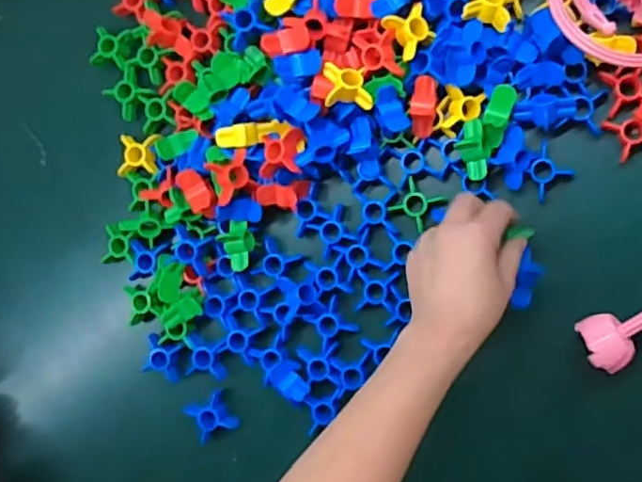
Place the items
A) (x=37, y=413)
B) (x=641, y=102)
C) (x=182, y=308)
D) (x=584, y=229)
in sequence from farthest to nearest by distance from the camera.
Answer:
(x=37, y=413), (x=182, y=308), (x=584, y=229), (x=641, y=102)

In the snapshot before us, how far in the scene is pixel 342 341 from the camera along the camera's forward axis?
587 millimetres

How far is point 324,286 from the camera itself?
587mm

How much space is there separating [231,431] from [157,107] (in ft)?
1.120

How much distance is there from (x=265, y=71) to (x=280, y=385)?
29.9 cm

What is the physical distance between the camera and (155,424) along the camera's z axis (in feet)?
2.269

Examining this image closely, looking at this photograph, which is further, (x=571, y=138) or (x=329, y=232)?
(x=329, y=232)

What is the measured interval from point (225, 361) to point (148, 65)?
0.313 metres

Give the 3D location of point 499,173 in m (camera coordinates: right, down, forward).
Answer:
(0.168, -0.063, 0.538)

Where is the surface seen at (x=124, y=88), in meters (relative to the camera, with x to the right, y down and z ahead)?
(-0.197, -0.158, 0.651)

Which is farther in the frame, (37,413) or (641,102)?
(37,413)

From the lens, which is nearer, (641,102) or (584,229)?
(641,102)

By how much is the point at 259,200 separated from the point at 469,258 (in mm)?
234

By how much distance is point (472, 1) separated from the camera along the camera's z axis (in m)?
0.504

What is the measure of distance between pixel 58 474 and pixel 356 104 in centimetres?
52.7

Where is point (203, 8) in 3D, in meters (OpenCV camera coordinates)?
(-0.116, -0.237, 0.630)

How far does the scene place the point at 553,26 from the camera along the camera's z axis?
1.572ft

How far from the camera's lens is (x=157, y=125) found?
2.127 ft

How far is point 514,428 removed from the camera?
57.6 centimetres

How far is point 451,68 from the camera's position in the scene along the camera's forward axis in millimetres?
521

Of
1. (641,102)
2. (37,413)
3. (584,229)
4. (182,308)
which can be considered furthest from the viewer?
(37,413)

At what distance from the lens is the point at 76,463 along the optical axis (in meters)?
0.722

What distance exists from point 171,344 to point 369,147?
285 millimetres
